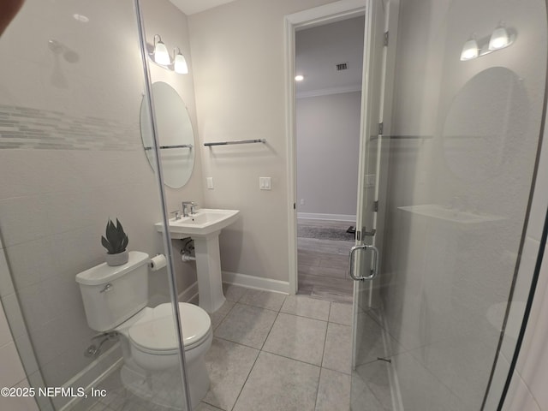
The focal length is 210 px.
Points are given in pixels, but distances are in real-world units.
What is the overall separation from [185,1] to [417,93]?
1.99 metres

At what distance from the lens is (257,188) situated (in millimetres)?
2010

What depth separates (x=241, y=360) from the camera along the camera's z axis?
1408 mm

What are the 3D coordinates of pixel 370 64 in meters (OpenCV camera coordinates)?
(0.47, -0.68, 1.00)

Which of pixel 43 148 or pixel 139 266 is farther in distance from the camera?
pixel 139 266

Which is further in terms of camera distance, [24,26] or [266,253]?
[266,253]

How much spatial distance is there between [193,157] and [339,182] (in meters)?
3.14

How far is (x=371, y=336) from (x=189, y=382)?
107cm

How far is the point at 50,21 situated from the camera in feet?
2.74

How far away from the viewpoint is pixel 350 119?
13.2 feet

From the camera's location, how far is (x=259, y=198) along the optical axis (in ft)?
6.63

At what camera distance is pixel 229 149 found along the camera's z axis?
2012mm

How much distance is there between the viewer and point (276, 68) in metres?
1.74

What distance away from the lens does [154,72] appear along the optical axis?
162cm

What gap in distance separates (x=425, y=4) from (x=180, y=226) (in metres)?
1.88

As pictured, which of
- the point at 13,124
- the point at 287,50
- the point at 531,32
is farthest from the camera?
the point at 287,50

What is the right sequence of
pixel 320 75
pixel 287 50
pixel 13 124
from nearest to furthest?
pixel 13 124, pixel 287 50, pixel 320 75

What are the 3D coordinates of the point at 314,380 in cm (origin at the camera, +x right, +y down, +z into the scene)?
(25, 108, 127)

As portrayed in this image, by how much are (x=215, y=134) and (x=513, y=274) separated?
2.12 metres

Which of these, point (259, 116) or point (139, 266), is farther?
point (259, 116)

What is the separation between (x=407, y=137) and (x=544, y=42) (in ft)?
3.04

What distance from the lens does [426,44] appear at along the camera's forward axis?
90 centimetres

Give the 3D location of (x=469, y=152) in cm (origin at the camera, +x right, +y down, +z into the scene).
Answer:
(53, -14, 56)
